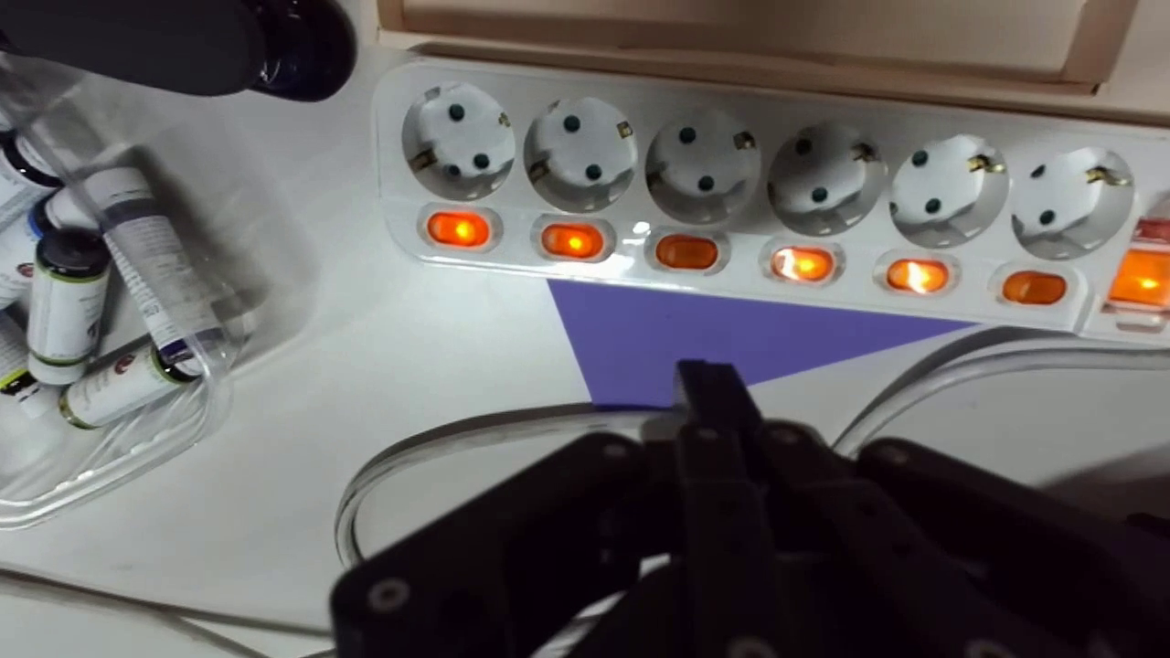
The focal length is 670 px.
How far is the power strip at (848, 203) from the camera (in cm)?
23.1
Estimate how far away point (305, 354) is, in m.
0.31
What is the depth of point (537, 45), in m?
0.25
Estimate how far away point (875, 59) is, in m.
0.24
